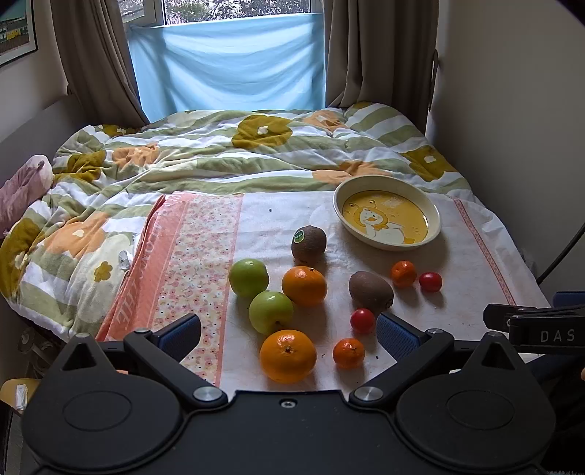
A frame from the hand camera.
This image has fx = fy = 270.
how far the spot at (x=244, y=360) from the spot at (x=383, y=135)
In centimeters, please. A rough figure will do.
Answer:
approx. 112 centimeters
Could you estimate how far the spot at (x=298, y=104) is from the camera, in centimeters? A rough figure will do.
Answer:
approx. 146 centimeters
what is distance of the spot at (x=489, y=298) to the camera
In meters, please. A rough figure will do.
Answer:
approx. 0.34 meters
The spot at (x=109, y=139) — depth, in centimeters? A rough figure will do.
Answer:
approx. 110 centimeters
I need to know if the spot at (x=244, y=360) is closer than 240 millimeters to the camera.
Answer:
nope
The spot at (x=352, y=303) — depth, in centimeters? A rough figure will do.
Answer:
approx. 36 centimeters
